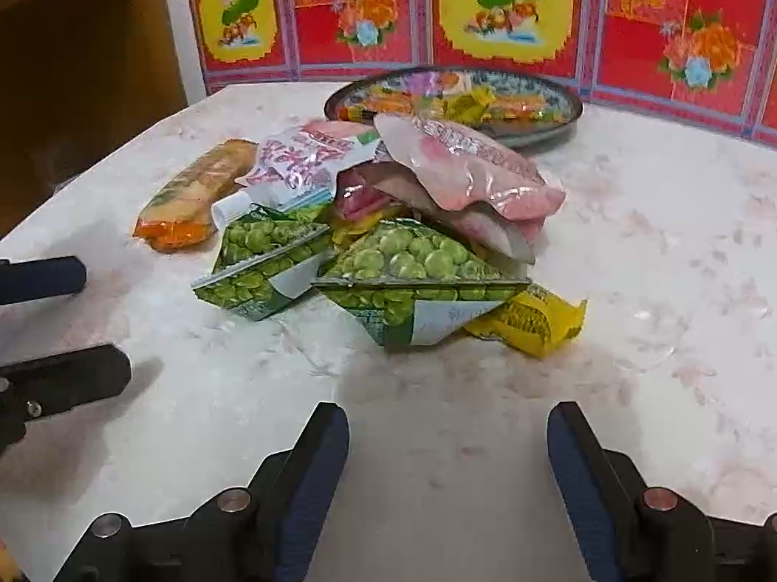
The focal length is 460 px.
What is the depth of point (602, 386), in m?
0.137
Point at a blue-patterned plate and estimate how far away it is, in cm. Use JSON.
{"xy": [516, 111], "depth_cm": 24.5}
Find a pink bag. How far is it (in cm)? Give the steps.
Location: (459, 164)
Edges: (376, 128), (550, 215)
Span in pixels = sqrt((550 - 376)^2 + (215 - 128)^2) = 195 px
Real span: about 6.4 cm
Depth = focal length * real span / span in pixels = 460 * 6.4 / 195 = 15.1 cm
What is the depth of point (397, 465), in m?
0.118
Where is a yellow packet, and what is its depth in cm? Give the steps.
Location: (537, 320)
Edges: (516, 348), (536, 285)
Span in pixels = sqrt((536 - 516)^2 + (348 - 285)^2) = 66 px
Real span: about 2.1 cm
Depth = focal length * real span / span in pixels = 460 * 2.1 / 66 = 14.6 cm
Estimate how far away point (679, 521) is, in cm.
6.6
